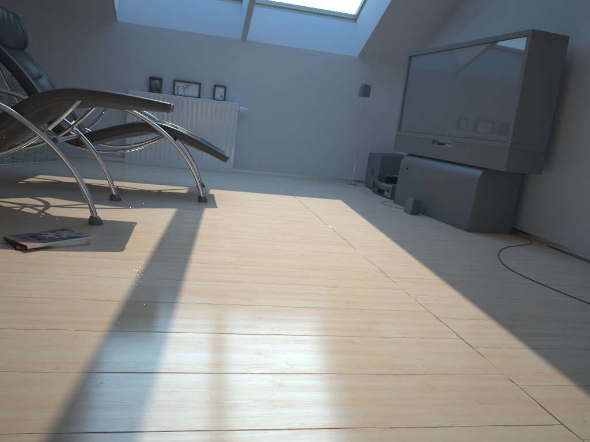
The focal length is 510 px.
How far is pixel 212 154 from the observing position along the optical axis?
12.7ft

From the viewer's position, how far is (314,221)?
3.57 metres

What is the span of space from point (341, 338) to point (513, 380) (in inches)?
20.5

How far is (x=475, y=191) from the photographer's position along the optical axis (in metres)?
3.81

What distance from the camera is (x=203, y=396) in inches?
48.2

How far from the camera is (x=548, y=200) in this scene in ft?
12.1

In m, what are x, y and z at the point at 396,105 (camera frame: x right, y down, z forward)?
(1.24, -1.42, 6.27)

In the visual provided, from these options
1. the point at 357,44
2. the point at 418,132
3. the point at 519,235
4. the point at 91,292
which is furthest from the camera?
the point at 357,44

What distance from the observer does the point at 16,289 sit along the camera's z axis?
1.75 m

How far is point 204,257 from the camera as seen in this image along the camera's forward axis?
2391 millimetres

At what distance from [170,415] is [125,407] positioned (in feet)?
0.34

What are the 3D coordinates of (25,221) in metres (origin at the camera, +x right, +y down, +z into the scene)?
(-1.41, 0.00, 2.66)

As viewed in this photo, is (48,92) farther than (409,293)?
Yes

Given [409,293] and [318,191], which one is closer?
[409,293]

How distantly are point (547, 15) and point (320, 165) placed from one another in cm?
300

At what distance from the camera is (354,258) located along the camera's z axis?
8.86 feet

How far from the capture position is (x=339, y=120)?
243 inches

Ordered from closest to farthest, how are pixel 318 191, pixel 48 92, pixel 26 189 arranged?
pixel 48 92
pixel 26 189
pixel 318 191

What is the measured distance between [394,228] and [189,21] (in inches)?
141

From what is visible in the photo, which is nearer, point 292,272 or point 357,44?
point 292,272

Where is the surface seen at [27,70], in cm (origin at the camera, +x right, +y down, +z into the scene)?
(-198, -111, 378)

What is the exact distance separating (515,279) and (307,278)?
115 centimetres

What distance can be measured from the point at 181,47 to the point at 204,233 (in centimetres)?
352
